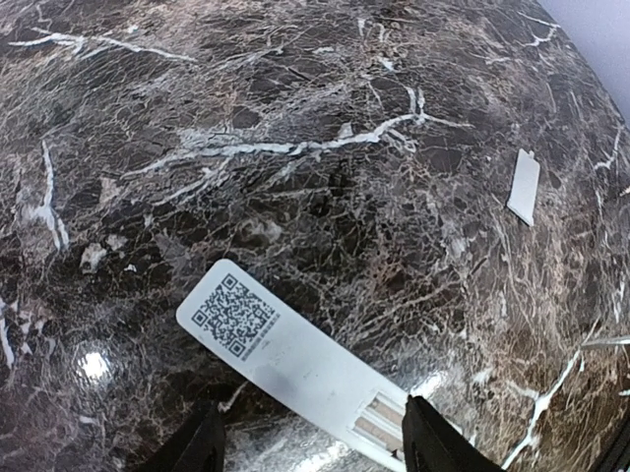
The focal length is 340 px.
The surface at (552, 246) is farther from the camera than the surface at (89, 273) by 6.5 centimetres.
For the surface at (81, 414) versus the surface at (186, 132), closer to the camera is the surface at (81, 414).
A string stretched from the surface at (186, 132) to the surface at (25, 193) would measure 10.3 centimetres.
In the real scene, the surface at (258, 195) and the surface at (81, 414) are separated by 14.6 centimetres, point to point.
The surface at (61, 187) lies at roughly 15.0 centimetres from the camera.
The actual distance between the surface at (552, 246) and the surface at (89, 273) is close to 30.1 centimetres.
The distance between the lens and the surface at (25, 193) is 14.4 centimetres.
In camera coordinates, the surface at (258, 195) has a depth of 17.1 centimetres.
